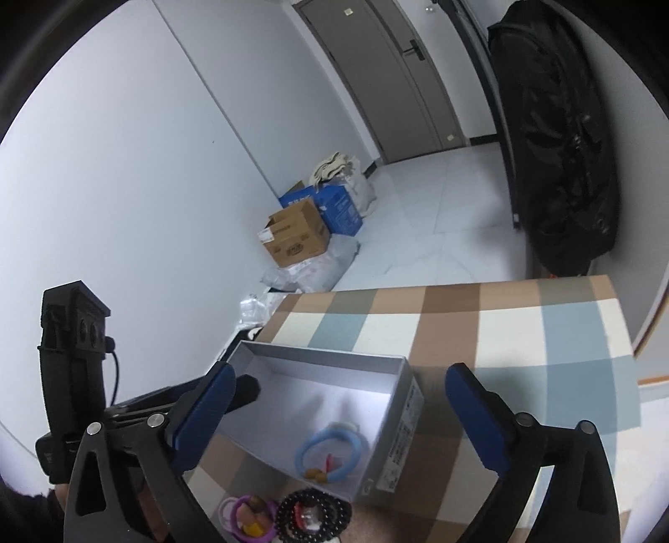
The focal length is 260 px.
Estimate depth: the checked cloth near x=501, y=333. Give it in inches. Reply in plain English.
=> In this image, the depth of the checked cloth near x=501, y=333 is roughly 7.6 inches.
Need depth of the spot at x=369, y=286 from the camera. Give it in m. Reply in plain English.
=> The range from the camera to the spot at x=369, y=286 is 1.035 metres.
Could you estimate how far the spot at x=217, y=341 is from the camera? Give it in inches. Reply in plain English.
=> In this image, the depth of the spot at x=217, y=341 is roughly 39.9 inches.
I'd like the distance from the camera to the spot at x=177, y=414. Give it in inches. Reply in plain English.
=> In camera coordinates, the spot at x=177, y=414 has a depth of 2.5 inches.
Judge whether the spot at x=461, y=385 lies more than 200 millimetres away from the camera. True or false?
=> false
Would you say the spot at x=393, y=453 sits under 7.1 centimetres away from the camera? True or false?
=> false
